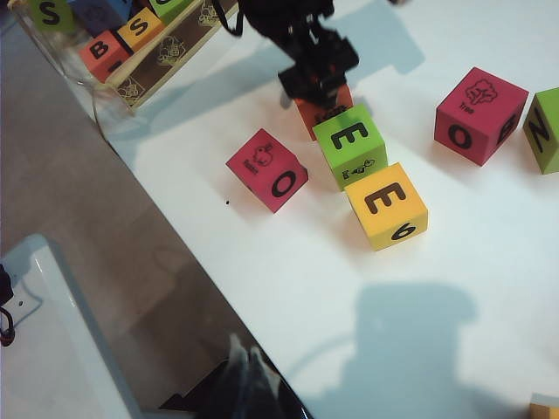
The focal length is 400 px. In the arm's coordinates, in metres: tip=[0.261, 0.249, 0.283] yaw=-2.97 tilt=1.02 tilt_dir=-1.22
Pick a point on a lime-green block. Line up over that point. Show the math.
Lime-green block: at (351, 144)
Where the gripper would land: (367, 390)
Error right in the image: about 0.008 m, after correcting for the viewing angle (in raw pixels, the point is left of the landing spot)
Error up in the image: about 0.196 m
Image right, in the arm's axes = (cos(yaw), sin(yaw)) = (cos(-2.97), sin(-2.97)) = (-0.985, -0.171)
Image up, in the arm's axes = (-sin(yaw), cos(yaw)) = (0.171, -0.985)
Move = error right * image right + error up * image up = 0.008 * (-0.985, -0.171) + 0.196 * (0.171, -0.985) = (0.026, -0.194) m
New position = tip + move = (0.261, 0.249) + (0.026, -0.194) = (0.287, 0.055) m
Length of the move = sqrt(0.026^2 + (-0.194)^2) = 0.196 m
Lined up before moving (within 0.02 m)? 0.196 >= 0.02, so no
